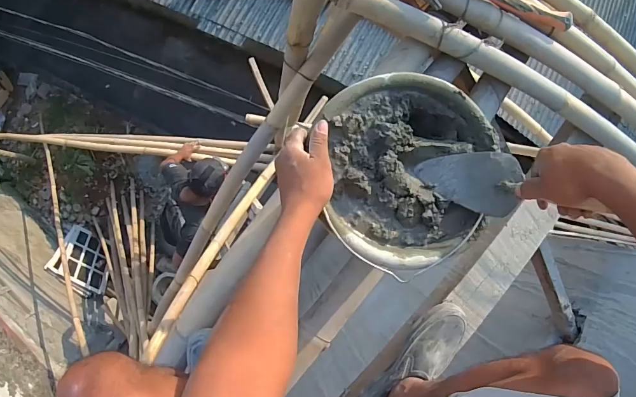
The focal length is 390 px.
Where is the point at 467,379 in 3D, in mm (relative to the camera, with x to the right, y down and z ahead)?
(173, 215, 402)

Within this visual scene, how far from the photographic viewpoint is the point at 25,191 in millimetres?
5023

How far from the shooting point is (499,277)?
712mm

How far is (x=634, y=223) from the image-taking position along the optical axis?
26.2cm

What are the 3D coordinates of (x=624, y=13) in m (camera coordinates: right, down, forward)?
(4.592, -3.031, 4.165)

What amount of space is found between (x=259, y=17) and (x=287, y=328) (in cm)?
375.9

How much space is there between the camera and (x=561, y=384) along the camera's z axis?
0.277 meters

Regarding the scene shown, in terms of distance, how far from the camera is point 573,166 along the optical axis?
316mm

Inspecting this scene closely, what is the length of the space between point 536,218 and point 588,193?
45.6 centimetres

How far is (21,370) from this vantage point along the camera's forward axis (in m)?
2.278

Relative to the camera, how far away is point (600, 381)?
26.9 centimetres

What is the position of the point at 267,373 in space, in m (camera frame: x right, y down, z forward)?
(-0.045, 0.144, 0.300)

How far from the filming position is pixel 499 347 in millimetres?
1009

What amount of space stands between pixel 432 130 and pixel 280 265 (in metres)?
0.311

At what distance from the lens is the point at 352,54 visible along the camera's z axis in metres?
3.725
